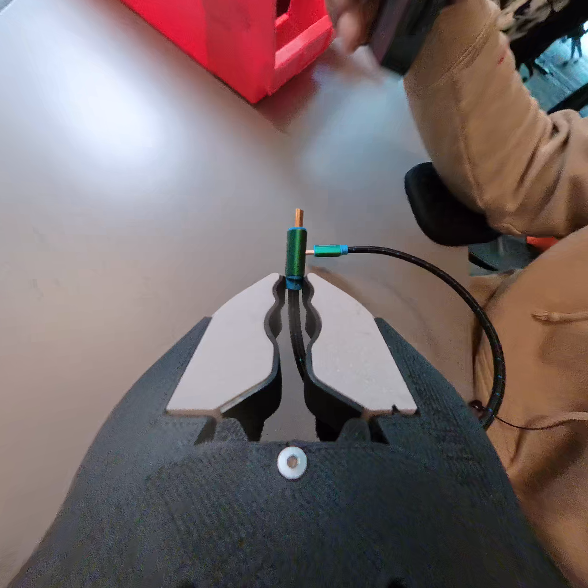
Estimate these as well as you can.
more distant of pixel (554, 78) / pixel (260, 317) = Pixel (554, 78).
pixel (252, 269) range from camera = 23.7 cm.
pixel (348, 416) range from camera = 6.6 cm.
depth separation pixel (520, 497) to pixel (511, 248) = 128.7 cm.
